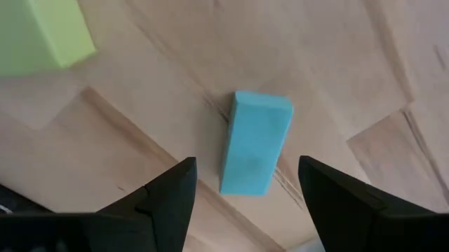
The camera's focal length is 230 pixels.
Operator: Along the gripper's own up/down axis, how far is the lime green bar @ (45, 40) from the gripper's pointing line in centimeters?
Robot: 5.6 cm up
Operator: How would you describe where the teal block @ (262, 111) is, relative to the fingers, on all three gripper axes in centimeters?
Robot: 0.6 cm right / 2.3 cm up / 1.1 cm forward
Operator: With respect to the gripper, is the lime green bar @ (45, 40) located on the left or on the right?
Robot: left
